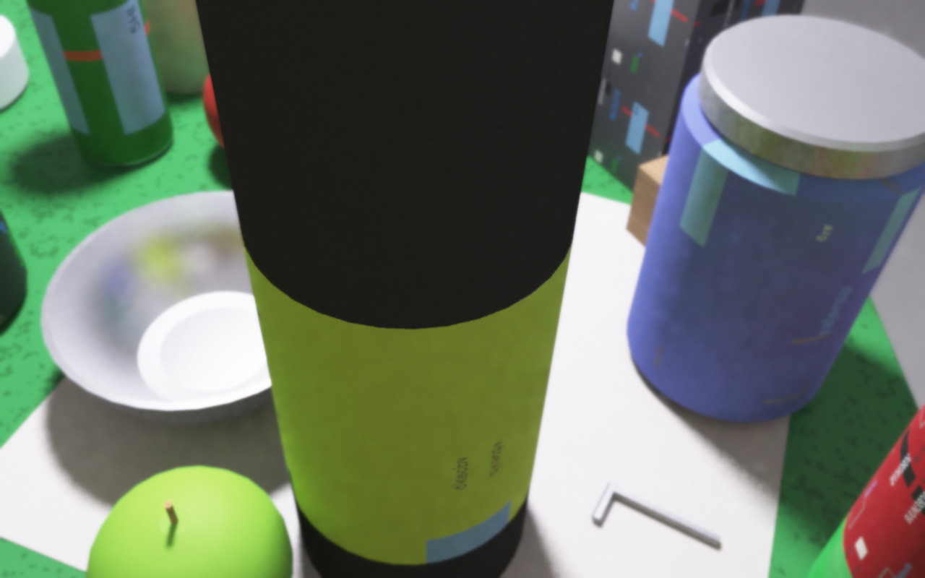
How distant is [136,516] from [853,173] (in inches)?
9.82

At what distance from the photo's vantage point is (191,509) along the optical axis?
0.27 metres

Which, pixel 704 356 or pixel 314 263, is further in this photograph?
pixel 704 356

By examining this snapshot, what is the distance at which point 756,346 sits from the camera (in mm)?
335

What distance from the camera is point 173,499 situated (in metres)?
0.28

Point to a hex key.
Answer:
(650,509)

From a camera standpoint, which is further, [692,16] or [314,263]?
[692,16]

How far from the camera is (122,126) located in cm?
46.0

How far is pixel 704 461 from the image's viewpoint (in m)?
0.36

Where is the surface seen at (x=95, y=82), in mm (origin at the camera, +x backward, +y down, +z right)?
(-439, -103, -184)

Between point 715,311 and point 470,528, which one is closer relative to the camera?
point 470,528

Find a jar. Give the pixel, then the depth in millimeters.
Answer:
[776, 212], 291 millimeters

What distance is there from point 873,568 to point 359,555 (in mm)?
163

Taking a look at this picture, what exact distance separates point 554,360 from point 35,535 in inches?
8.71

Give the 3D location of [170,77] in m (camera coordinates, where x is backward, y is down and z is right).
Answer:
(-0.525, -0.127, -0.175)

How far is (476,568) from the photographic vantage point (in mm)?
300

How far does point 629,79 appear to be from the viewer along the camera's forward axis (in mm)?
448

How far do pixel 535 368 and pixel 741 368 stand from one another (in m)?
0.14

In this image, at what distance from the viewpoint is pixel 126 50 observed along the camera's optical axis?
1.431ft
